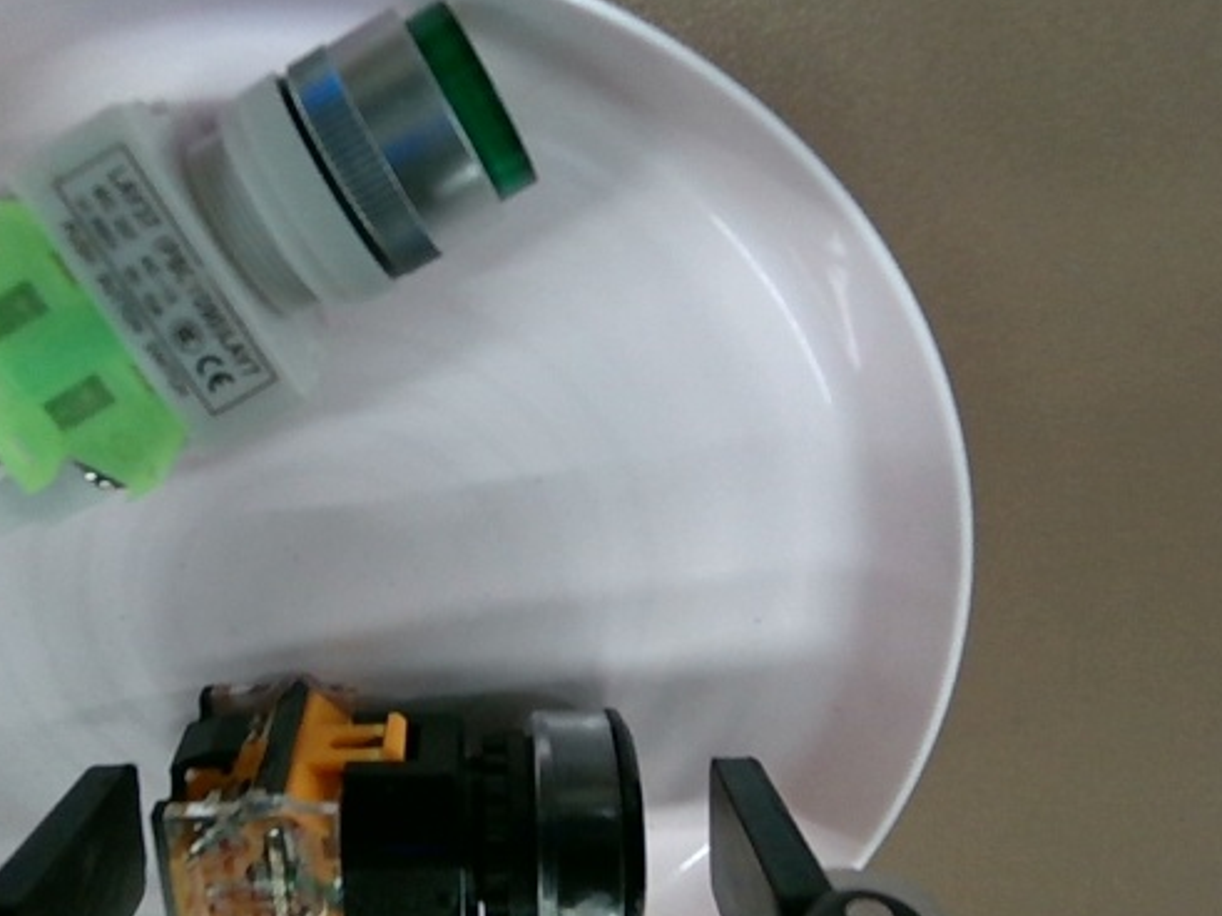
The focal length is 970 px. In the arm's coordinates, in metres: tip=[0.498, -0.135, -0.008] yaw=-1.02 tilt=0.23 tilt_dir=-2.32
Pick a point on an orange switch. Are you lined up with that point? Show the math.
Orange switch: pixel (396, 842)
Going straight down, the gripper lands at: (424, 777)
Error right in the picture: about -0.003 m
Error up in the picture: about 0.014 m (as if seen from straight overhead; perspective puts the point's pixel below the landing spot)
Picture right, in the arm's axes = (cos(yaw), sin(yaw)) = (cos(-1.02), sin(-1.02)) = (0.523, -0.852)
Picture up, in the arm's axes = (-sin(yaw), cos(yaw)) = (0.852, 0.523)
Move = error right * picture right + error up * picture up = -0.003 * (0.523, -0.852) + 0.014 * (0.852, 0.523) = (0.010, 0.010) m
New position = tip + move = (0.498, -0.135) + (0.010, 0.010) = (0.508, -0.125) m
Length of the move = sqrt(0.010^2 + 0.010^2) = 0.014 m
Lined up (within 0.02 m)? 0.014 < 0.02, so yes
